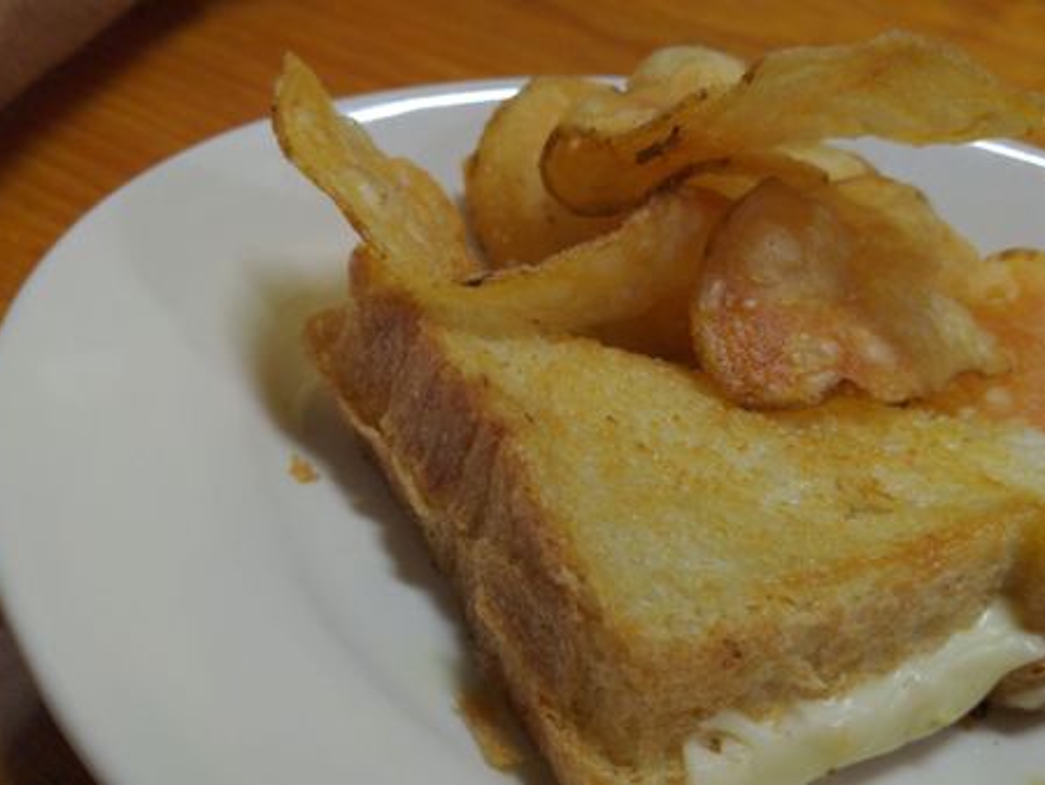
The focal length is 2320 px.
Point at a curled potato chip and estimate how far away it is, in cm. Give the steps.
Pixel: (783, 117)
Endpoints: (541, 164), (1043, 98)
Apparent size = sqrt((1043 - 541)^2 + (164 - 98)^2) = 506 px
Real size ≈ 7.1 cm
Depth = focal length * real size / apparent size = 2320 * 7.1 / 506 = 32.6 cm
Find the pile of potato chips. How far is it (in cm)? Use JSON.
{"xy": [757, 236], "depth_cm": 32.6}
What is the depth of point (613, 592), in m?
0.296
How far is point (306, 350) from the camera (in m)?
0.358
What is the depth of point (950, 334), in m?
0.334
